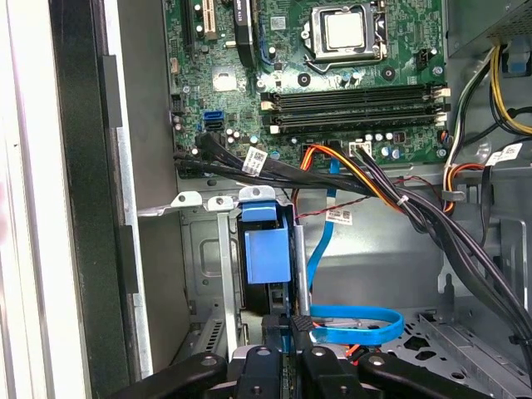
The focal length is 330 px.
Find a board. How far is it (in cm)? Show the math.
Position in the image: (414, 20)
Edges: (170, 82), (444, 82)
Span in the image = 444 - 170 = 274 px
Real span: about 24.3 cm
Depth = focal length * real span / span in the image = 330 * 24.3 / 274 = 29.3 cm
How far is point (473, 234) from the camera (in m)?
0.246
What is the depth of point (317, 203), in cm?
30.9
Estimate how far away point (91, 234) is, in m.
0.146
